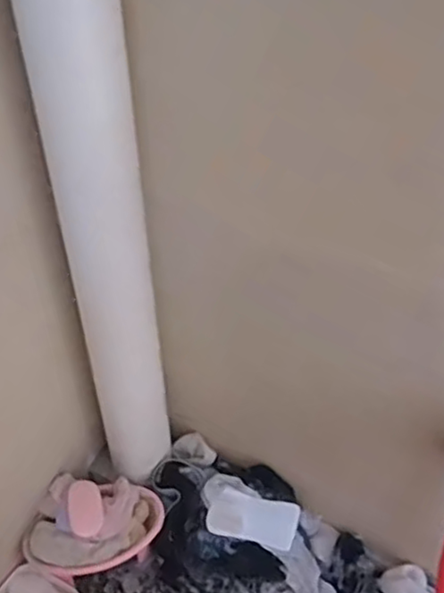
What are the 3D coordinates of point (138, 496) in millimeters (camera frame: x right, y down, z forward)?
(-95, 227, 754)

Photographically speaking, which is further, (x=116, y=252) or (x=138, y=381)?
(x=138, y=381)

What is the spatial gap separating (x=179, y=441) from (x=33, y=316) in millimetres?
285

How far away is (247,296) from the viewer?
63.9 centimetres

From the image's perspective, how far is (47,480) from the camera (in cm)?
73.4

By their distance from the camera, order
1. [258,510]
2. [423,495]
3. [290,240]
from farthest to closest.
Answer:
1. [258,510]
2. [423,495]
3. [290,240]

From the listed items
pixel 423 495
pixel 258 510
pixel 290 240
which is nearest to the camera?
pixel 290 240

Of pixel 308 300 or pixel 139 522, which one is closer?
pixel 308 300

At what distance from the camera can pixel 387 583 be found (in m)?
0.72

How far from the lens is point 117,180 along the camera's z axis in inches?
22.82

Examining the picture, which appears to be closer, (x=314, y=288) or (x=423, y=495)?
(x=314, y=288)

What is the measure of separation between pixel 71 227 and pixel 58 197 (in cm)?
2.9

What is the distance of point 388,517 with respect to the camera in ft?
2.44

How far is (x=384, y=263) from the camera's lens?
565mm

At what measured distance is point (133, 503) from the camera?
748mm

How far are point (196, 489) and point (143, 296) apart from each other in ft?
0.85

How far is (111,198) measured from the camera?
0.58m

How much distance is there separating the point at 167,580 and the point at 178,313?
301mm

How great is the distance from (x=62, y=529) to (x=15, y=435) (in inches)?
4.92

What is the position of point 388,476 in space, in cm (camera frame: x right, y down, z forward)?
(17.2, 18.6, 70.1)

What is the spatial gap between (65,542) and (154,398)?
183 mm

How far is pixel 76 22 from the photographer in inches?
19.59

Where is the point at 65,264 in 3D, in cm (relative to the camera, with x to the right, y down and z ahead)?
(-14.0, -2.8, 60.5)
